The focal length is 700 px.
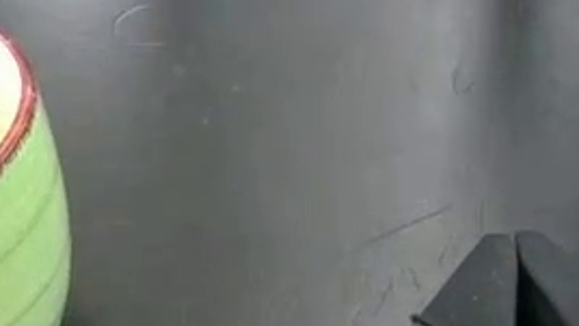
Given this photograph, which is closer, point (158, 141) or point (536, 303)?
point (536, 303)

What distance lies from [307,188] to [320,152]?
0.072 ft

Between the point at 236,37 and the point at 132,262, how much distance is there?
0.139 m

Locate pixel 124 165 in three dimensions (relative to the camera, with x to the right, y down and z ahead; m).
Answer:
(-0.067, 0.001, 0.317)

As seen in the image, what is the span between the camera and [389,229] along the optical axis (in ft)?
0.951

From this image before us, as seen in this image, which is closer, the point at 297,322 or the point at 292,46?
the point at 297,322

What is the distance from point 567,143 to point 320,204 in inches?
4.87

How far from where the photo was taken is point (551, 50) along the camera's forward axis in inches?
14.41

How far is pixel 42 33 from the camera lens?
374mm

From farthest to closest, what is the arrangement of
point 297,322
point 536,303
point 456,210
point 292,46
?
1. point 292,46
2. point 456,210
3. point 297,322
4. point 536,303

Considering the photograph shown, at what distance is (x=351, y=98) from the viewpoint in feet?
1.123

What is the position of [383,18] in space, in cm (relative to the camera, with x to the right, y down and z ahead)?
(5.3, -8.1, 38.4)

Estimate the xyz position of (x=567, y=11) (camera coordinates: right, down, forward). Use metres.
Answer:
(0.164, -0.090, 0.389)

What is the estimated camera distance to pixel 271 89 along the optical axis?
34.6 cm

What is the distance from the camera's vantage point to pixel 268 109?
0.337 meters

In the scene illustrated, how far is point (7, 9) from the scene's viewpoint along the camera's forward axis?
0.387m

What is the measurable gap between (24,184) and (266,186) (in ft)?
0.436

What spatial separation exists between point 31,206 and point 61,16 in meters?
0.216

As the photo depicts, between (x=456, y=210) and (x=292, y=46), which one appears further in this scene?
(x=292, y=46)

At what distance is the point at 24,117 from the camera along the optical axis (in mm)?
184

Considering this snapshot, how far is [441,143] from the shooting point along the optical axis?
0.321 metres

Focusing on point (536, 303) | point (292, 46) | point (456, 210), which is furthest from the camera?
point (292, 46)

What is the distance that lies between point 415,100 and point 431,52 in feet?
0.127
